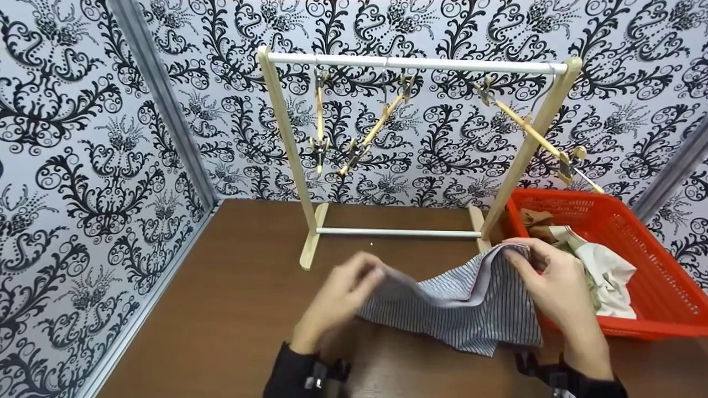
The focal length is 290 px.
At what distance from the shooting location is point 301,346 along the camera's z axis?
39.6 centimetres

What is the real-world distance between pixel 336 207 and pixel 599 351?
0.625 m

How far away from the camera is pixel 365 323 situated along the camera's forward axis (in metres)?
0.573

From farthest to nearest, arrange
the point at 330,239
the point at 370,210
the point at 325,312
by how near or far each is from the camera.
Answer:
1. the point at 370,210
2. the point at 330,239
3. the point at 325,312

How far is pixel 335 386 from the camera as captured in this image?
19.15 inches

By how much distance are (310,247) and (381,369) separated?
30.7cm

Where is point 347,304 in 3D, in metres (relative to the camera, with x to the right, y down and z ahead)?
(-0.007, 0.155, 0.414)

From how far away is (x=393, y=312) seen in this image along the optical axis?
56.2cm

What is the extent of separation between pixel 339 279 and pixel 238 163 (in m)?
0.524

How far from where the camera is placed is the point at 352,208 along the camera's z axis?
2.764ft

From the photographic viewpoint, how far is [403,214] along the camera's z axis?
0.809 meters

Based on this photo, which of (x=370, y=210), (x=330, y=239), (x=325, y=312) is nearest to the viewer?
(x=325, y=312)

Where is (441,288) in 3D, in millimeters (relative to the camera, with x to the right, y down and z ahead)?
(152, 157, 490)

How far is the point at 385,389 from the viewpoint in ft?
1.589

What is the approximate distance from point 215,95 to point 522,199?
830 millimetres

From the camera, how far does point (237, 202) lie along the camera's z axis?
88.5 centimetres

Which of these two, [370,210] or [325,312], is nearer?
[325,312]

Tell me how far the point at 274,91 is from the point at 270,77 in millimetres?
25

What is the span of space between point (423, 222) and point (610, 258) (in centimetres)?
40.1

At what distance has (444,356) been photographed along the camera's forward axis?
0.529 m

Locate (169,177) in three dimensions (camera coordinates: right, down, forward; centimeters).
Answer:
(-46.7, -4.8, 73.9)
